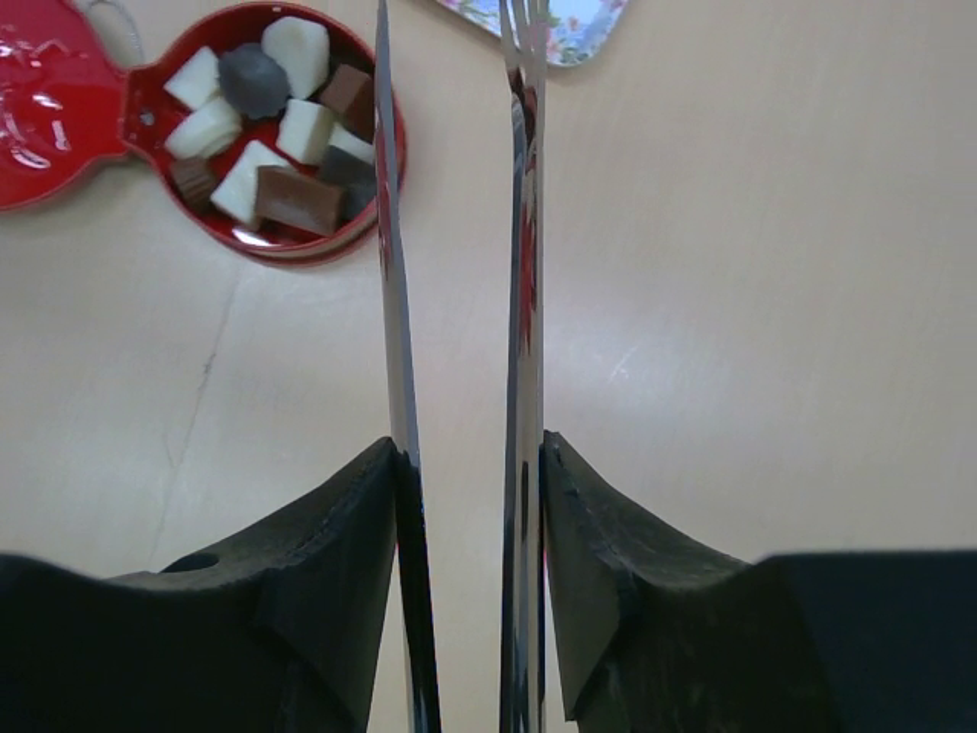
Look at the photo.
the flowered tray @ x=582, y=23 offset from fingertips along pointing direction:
0.251 meters
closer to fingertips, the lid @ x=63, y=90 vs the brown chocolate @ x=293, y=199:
the brown chocolate
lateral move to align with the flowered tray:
0.053 meters to the right
